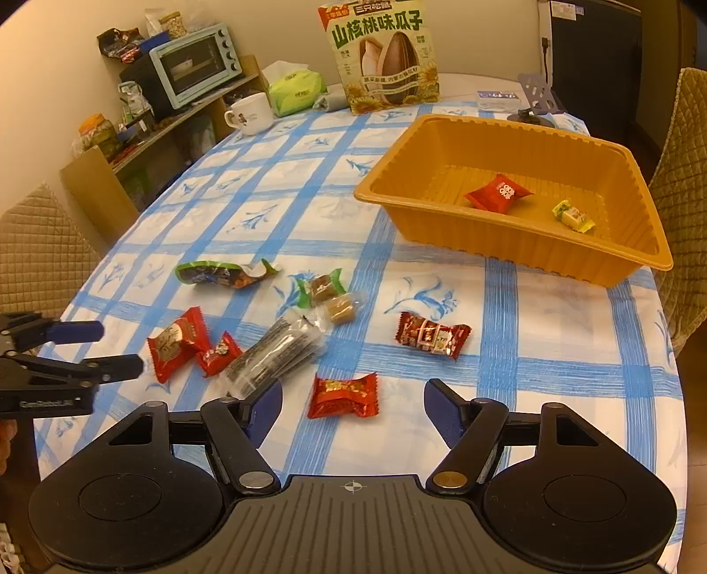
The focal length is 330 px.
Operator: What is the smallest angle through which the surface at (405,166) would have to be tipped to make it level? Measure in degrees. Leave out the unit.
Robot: 73
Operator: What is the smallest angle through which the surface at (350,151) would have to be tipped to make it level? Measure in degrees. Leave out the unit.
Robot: 0
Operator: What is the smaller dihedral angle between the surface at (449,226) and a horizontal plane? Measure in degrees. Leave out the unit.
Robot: 73
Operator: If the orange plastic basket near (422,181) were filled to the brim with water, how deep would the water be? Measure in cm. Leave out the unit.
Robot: 6
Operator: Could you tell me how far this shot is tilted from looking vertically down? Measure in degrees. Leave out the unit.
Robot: 44
